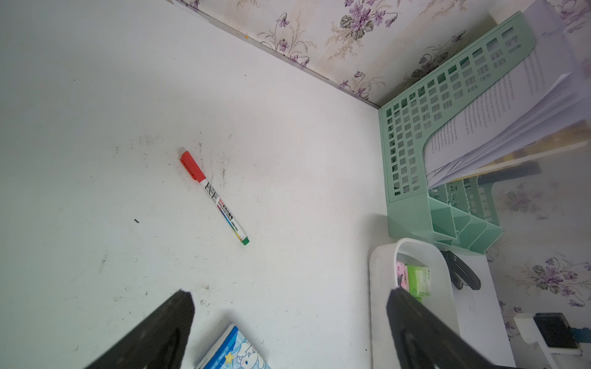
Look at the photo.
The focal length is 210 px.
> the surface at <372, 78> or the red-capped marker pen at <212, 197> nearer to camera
red-capped marker pen at <212, 197>
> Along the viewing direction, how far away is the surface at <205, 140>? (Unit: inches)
12.0
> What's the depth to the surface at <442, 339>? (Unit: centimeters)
6.5
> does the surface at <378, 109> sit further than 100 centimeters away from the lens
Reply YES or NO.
NO.
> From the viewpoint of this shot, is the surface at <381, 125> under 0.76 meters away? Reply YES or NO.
YES.
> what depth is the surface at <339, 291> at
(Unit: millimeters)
345
